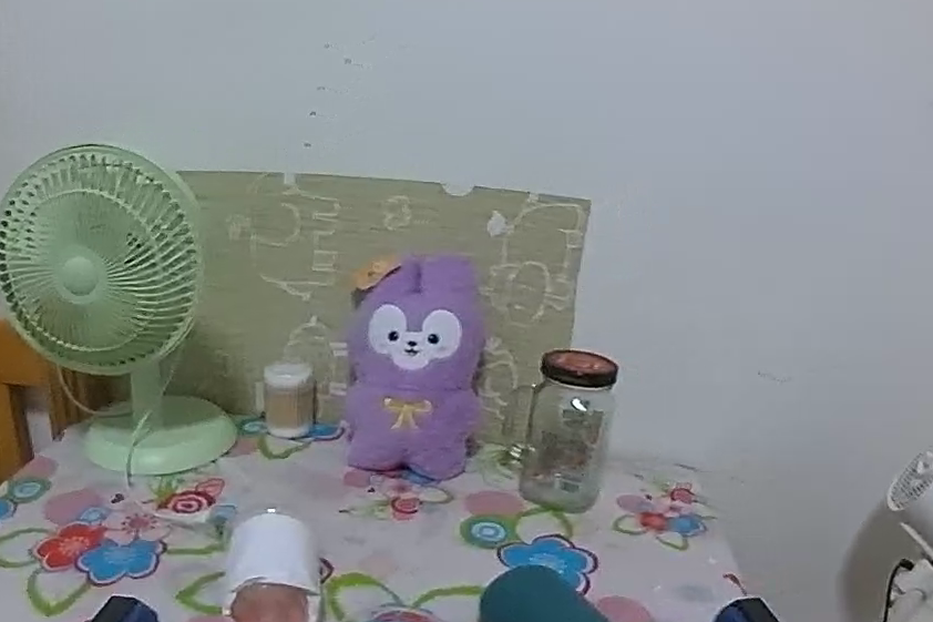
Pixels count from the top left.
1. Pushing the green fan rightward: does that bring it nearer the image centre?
yes
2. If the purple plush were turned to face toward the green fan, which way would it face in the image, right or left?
left
